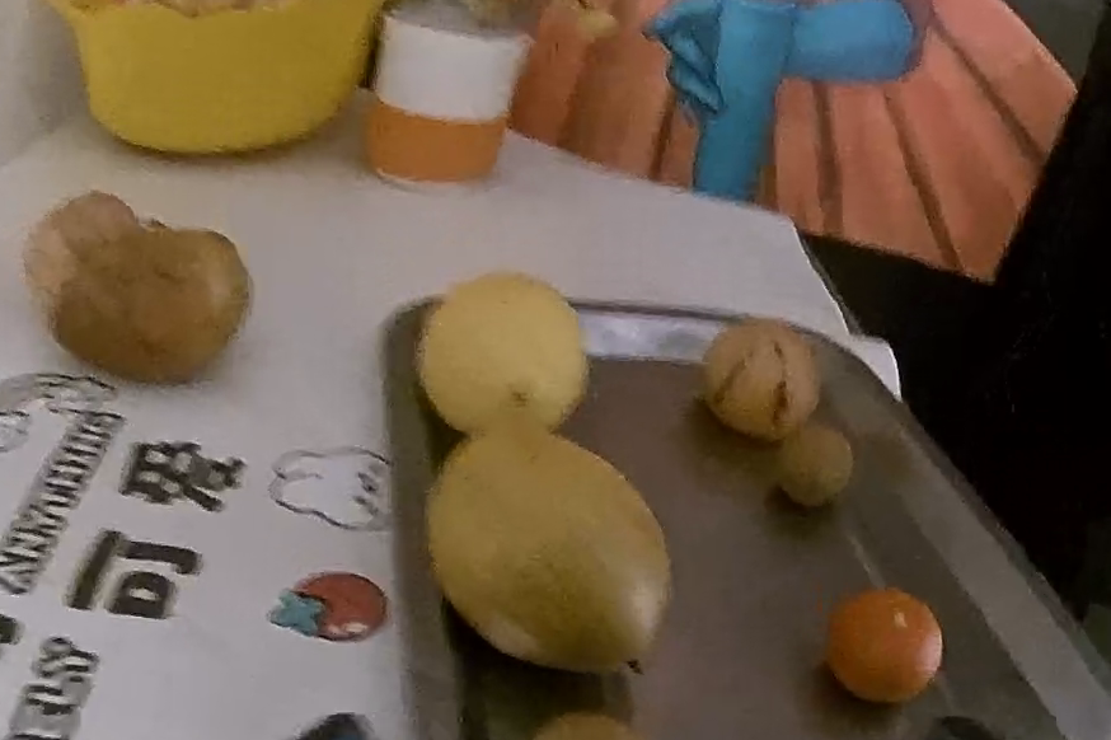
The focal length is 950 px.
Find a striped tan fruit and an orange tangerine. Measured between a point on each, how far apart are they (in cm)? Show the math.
Striped tan fruit: at (762, 379), depth ≈ 34.1 cm
Orange tangerine: at (885, 645), depth ≈ 24.5 cm
Difference across the image ≈ 8.5 cm
Depth difference = 34.1 − 24.5 = 9.6 cm
Distance = √(difference across the image² + depth difference²) = √(8.5² + 9.6²) = 12.8 cm
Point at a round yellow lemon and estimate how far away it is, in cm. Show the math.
Pixel: (497, 354)
Edge pixels: (416, 359), (585, 346)
Apparent size = √((585 − 416)² + (359 − 346)²) = 169 px
Physical size ≈ 5.5 cm
Depth = focal length × physical size ÷ apparent size = 950 × 5.5 ÷ 169 = 30.9 cm
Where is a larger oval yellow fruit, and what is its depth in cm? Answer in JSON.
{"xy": [542, 548], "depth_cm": 21.8}
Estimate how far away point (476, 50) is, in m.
0.452
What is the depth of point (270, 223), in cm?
41.5
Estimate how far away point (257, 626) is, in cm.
22.4
